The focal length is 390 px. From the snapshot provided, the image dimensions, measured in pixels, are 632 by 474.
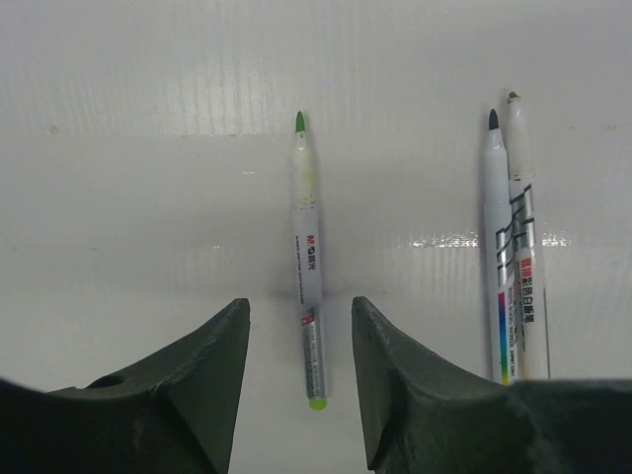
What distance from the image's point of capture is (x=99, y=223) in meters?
0.169

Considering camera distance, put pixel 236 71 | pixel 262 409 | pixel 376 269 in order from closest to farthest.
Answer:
1. pixel 236 71
2. pixel 376 269
3. pixel 262 409

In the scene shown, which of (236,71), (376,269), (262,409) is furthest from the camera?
(262,409)

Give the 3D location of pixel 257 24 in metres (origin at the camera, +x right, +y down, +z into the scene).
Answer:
(-0.023, -0.078, 0.137)

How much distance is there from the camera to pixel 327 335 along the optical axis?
17.9cm

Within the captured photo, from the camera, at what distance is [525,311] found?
0.163m

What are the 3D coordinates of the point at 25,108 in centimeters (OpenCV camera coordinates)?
(-12.0, -5.4, 15.4)

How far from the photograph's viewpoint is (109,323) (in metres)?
0.186

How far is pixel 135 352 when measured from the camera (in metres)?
0.191

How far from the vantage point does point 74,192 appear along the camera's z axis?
164 mm

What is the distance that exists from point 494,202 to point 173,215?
13.3cm

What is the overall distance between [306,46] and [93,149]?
97 millimetres

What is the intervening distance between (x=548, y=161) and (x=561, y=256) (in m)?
0.041

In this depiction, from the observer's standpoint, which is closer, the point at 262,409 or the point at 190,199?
the point at 190,199

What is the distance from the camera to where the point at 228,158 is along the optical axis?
0.155 meters

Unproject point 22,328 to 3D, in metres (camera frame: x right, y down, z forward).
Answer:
(-0.151, 0.044, 0.192)

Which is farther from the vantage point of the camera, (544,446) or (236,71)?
(236,71)

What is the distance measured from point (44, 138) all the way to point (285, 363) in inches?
5.67

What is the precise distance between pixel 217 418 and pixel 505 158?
0.434 feet

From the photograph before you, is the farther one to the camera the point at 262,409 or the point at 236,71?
the point at 262,409

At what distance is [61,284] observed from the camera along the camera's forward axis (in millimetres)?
181

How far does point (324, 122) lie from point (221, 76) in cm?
4.2

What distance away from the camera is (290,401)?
194 millimetres
